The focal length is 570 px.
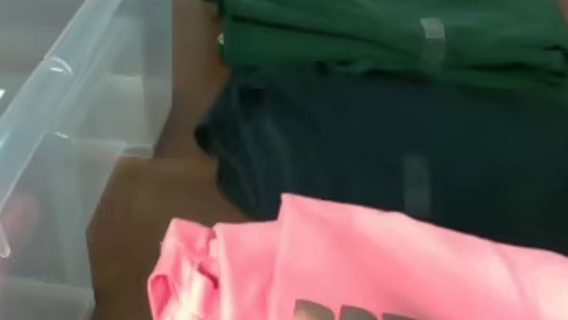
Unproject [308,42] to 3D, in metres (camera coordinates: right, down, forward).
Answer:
(0.014, -0.076, 0.375)

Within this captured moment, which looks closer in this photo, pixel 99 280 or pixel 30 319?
pixel 30 319

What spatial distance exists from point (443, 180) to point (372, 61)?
0.109 m

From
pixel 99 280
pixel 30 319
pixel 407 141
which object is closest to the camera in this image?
pixel 30 319

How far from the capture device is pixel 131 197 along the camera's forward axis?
1.022 feet

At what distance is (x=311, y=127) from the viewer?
0.315 m

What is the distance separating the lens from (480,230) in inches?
10.73

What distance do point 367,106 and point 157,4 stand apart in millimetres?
129

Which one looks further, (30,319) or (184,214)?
(184,214)

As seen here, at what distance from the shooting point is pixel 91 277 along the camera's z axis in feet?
0.880

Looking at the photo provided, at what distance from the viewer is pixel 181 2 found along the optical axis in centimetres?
48.3

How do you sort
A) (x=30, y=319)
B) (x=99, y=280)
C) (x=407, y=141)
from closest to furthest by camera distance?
(x=30, y=319), (x=99, y=280), (x=407, y=141)

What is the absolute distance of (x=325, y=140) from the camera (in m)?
0.308

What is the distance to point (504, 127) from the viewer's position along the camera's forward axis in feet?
1.048

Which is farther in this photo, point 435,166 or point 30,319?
point 435,166

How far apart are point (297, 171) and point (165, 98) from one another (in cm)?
10.7

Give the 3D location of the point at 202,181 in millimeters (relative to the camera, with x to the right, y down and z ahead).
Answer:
(-48, 13, 323)

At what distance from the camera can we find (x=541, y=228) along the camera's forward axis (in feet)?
0.900

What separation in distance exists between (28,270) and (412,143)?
0.655ft

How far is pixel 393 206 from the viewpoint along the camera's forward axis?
276mm

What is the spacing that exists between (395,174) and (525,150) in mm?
70

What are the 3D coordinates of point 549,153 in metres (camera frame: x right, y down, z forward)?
(0.132, -0.003, 0.303)

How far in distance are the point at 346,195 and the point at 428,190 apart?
0.039 m
